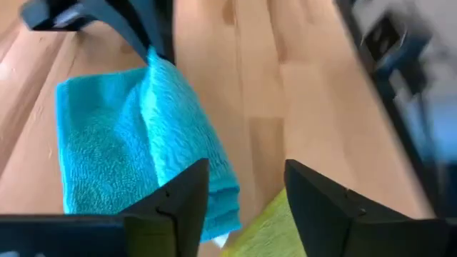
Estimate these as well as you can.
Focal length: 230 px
### To reach the lime-green towel located at (x=268, y=239), how far do I go left or right, up or down, forward or back? Measure in centimeters. Roughly is fine. Use signs: + is right and up and forward.
[+2, -7, +3]

### Is 7.9 cm more than the distance from the fingertips to the teal towel located at (x=136, y=130)?
No

